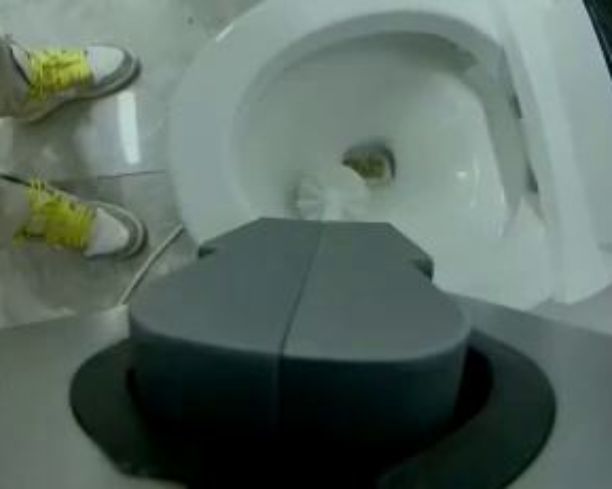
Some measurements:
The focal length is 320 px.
[request] Range to the spot at [483, 248], in centimeters? Just the number.
[reply] 39.6
[request] What is the direct line distance between the spot at [498, 295] and the spot at [98, 176], in centimeters? Just the number.
[reply] 66.0
[request] Camera-to-spot at [594, 269] range, in centimeters? Just the number.
[reply] 31.6
